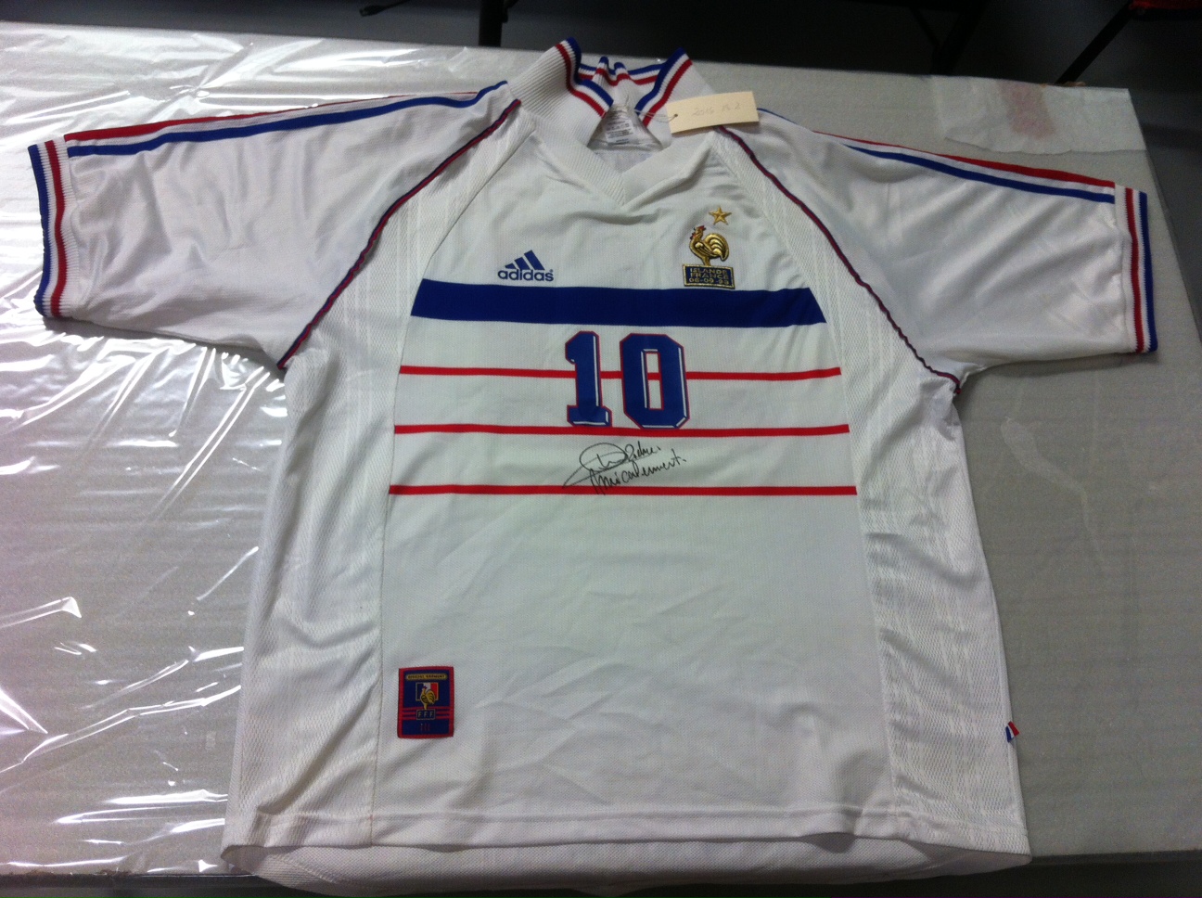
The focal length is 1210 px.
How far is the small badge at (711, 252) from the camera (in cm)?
117.3
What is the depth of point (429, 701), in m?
0.957
